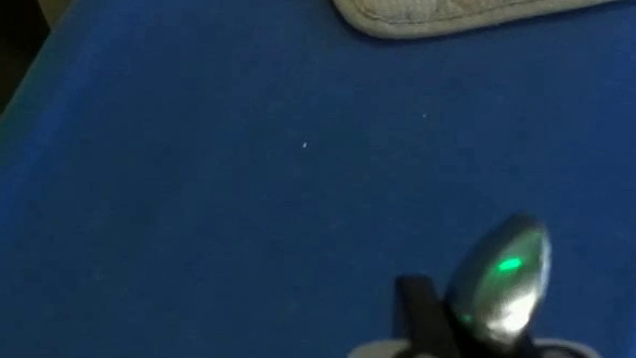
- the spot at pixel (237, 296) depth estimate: 375 mm
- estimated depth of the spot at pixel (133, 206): 382 mm
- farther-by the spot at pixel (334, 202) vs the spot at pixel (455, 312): 242 mm
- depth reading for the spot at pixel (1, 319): 359 mm
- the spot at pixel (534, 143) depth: 414 mm
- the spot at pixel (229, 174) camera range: 392 mm
